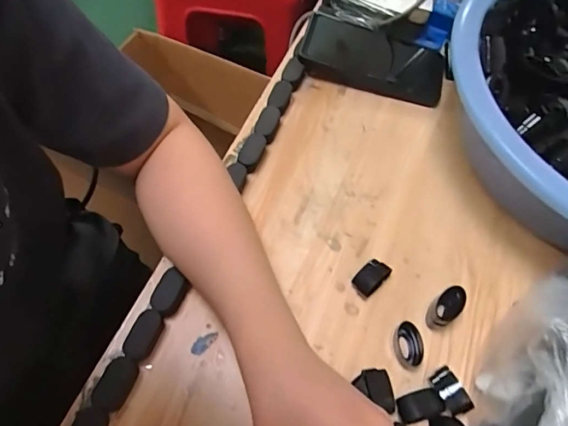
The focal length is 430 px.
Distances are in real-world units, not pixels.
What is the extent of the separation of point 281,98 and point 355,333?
0.243 m

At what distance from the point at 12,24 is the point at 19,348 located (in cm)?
28.7

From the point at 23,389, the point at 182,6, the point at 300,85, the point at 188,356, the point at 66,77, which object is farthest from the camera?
the point at 182,6

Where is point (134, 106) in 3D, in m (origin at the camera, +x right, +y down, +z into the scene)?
(-0.108, -0.076, 0.307)

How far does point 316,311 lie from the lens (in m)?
0.355

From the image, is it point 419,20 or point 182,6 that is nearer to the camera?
point 419,20

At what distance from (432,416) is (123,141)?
30.6cm

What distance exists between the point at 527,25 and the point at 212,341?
393 mm

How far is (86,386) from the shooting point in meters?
0.313

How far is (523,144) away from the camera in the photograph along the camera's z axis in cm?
31.1

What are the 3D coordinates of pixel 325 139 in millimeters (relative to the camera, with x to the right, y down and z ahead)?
(43, -77, 444)

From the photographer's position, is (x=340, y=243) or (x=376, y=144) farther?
(x=376, y=144)

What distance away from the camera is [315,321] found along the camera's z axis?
35.0 centimetres

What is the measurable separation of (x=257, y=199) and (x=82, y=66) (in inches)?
7.41

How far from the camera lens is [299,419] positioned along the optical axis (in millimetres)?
221

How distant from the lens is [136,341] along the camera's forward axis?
320 mm

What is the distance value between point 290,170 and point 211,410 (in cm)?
22.2

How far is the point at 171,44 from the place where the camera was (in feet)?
3.004

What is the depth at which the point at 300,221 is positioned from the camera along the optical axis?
0.394 metres

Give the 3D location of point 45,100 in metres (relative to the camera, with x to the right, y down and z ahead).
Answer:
(-0.144, -0.068, 0.258)

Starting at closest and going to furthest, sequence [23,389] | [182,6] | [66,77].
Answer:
[66,77] < [23,389] < [182,6]

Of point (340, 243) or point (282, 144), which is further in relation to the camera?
point (282, 144)

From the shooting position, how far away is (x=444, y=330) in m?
0.352
